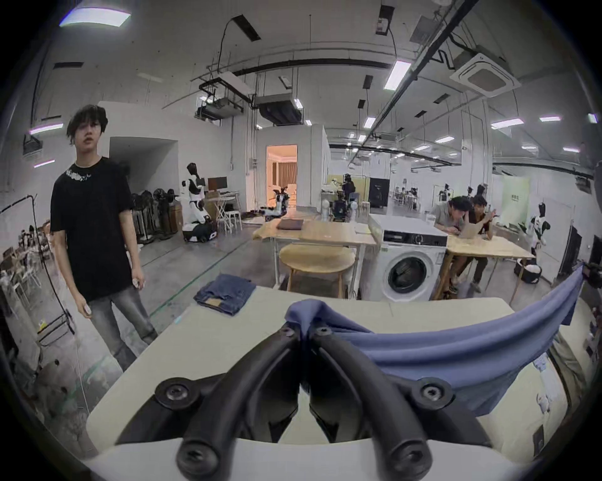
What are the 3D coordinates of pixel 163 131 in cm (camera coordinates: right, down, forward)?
(-318.0, -253.7, 280.2)

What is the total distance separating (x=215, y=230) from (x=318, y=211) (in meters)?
3.274

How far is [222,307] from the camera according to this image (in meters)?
0.733

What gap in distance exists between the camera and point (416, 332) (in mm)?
623

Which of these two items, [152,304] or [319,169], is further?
[319,169]

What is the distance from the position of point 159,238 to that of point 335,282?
388.6 centimetres

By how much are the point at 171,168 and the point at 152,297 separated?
3.522 m

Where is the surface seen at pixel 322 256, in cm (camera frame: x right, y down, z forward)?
(20.7, 14.8, 175.1)

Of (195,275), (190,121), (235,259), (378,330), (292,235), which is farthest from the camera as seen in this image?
(190,121)

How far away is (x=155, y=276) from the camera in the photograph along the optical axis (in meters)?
1.960

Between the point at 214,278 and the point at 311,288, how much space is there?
120.9 cm

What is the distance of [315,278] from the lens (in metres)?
2.125

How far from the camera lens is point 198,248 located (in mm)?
2940

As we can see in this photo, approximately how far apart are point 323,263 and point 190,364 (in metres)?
1.320

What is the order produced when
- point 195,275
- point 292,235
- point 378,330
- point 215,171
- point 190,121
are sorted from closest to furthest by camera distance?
point 378,330, point 292,235, point 195,275, point 190,121, point 215,171

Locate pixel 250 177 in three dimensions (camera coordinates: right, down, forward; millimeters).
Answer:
(-1716, -2150, 5597)

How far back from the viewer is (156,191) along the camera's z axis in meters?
3.309

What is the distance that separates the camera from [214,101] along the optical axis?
3.566m

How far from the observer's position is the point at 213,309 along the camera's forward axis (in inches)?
29.01

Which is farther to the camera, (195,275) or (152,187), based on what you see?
(152,187)

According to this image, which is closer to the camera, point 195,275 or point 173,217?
point 195,275

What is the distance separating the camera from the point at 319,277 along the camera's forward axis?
6.988ft

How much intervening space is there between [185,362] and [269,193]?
626.7 centimetres
